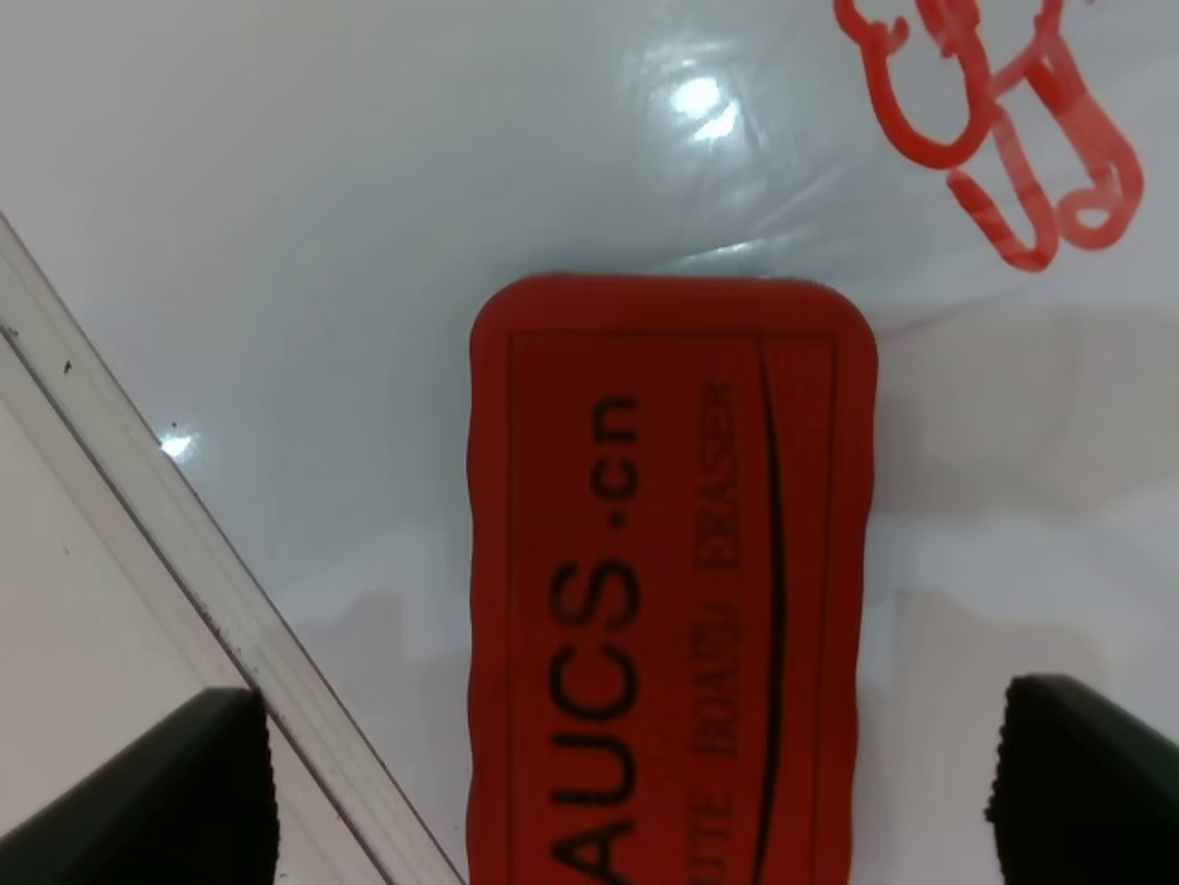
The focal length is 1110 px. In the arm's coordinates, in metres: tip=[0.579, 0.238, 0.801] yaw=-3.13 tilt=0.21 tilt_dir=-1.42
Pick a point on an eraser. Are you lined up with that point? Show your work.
Eraser: at (671, 574)
Spot straight below the gripper: (630, 607)
Gap right in the image ≈ 0.006 m
Gap up in the image ≈ 0.006 m
Image right, in the arm's axes = (cos(yaw), sin(yaw)) = (cos(-3.13), sin(-3.13)) = (-1.000, -0.012)
Image up, in the arm's axes = (-sin(yaw), cos(yaw)) = (0.012, -1.000)
Move = gap right × image right + gap up × image up = 0.006 × (-1.000, -0.012) + 0.006 × (0.012, -1.000) = (-0.006, -0.006) m
Target = tip + move = (0.579, 0.238) + (-0.006, -0.006) = (0.573, 0.232) m
Distance to move = √((-0.006)² + (-0.006)²) = 0.008 m
Lined up (within 0.02 m)? 0.008 < 0.02, so yes
